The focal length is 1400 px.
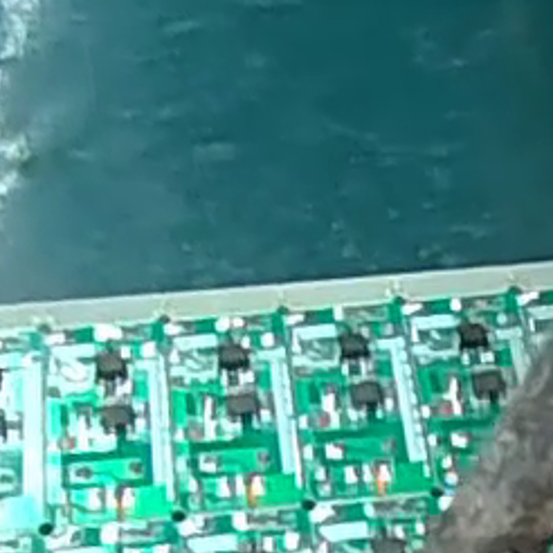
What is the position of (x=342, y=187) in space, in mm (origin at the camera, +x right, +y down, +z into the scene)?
(12, -16, 257)

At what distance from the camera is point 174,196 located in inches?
10.05

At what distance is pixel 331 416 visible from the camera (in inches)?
8.49

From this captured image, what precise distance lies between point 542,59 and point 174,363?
105 millimetres

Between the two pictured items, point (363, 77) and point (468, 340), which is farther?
point (363, 77)

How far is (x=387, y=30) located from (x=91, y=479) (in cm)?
12.0

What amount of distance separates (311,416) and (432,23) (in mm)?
102

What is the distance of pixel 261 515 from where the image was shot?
206 millimetres

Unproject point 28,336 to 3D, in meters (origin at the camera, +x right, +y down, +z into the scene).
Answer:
(-0.040, 0.009, 0.223)

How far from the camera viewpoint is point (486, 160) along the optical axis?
26.0 cm

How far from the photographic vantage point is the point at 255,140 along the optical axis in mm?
263

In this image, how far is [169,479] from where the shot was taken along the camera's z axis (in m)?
0.21

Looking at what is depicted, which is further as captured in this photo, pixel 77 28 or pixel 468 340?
pixel 77 28

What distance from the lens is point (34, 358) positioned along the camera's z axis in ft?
0.72

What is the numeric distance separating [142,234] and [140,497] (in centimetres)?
5.9

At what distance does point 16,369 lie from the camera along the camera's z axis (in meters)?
0.22

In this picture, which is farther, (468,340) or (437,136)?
(437,136)

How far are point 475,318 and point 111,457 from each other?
0.06 meters

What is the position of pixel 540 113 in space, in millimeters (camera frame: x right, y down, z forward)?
(51, -31, 267)

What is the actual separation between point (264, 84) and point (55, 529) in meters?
0.10

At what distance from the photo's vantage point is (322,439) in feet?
0.70
